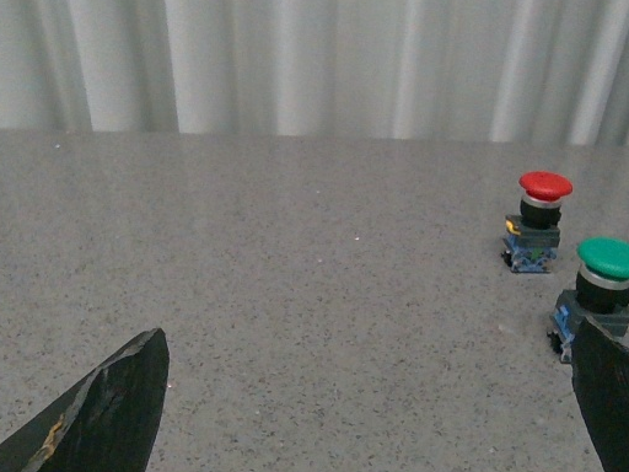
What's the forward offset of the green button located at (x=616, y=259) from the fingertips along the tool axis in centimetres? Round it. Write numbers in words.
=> Fifteen centimetres
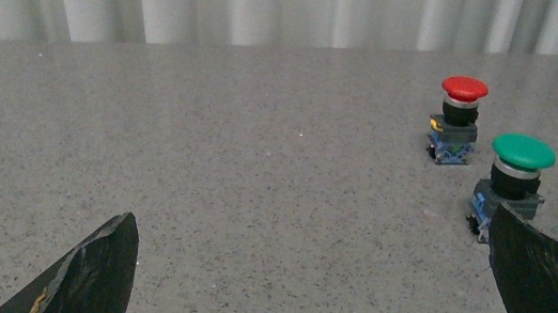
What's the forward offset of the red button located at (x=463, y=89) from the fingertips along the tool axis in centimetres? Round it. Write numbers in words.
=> Twenty-five centimetres
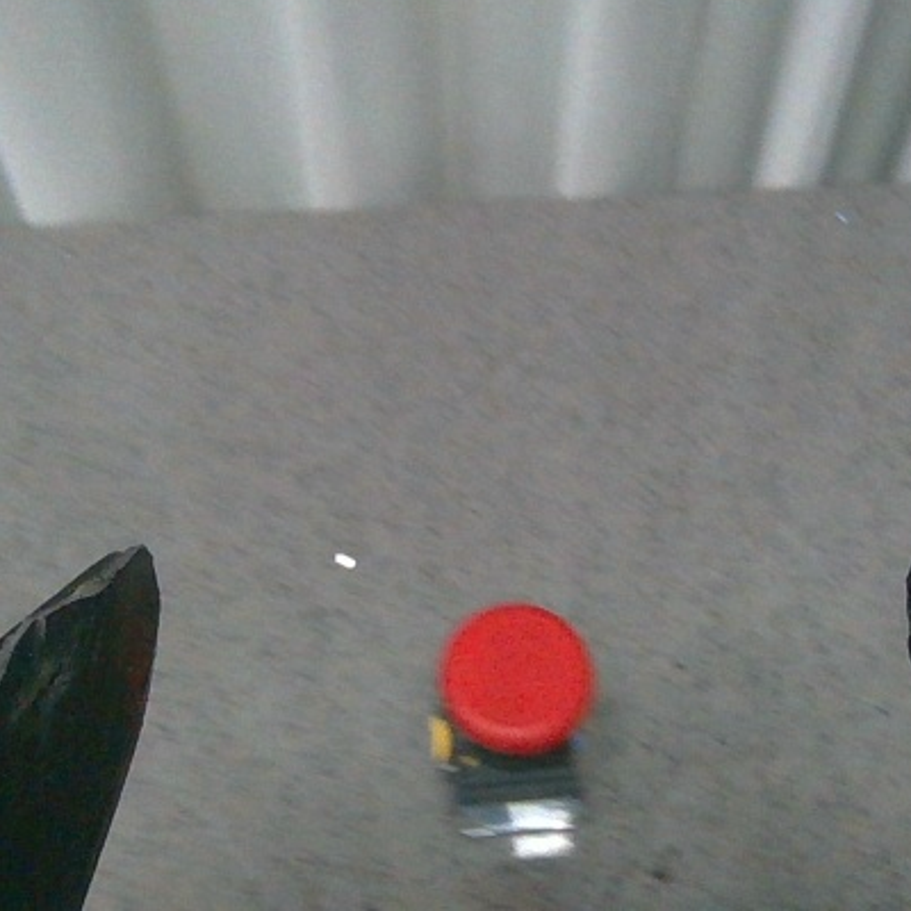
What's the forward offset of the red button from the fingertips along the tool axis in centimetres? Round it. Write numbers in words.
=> Eight centimetres
